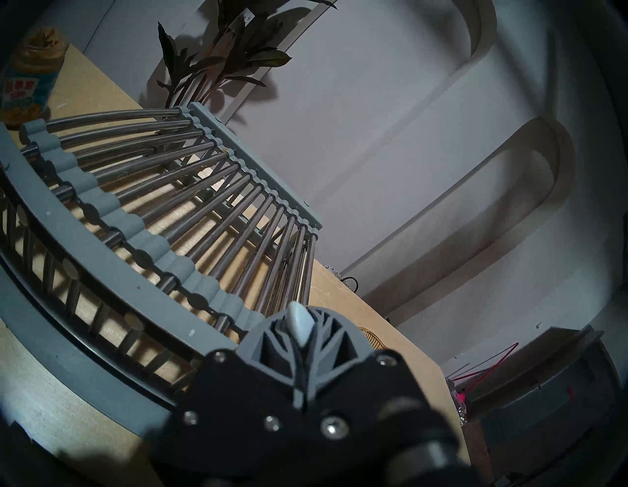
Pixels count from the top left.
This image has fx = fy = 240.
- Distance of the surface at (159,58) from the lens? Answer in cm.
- 126.4cm
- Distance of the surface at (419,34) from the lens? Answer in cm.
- 118.7cm
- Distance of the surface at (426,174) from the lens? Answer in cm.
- 142.5cm
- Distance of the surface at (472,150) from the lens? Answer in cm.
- 133.0cm
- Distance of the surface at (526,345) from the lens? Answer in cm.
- 250.9cm
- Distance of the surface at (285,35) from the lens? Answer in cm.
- 109.6cm
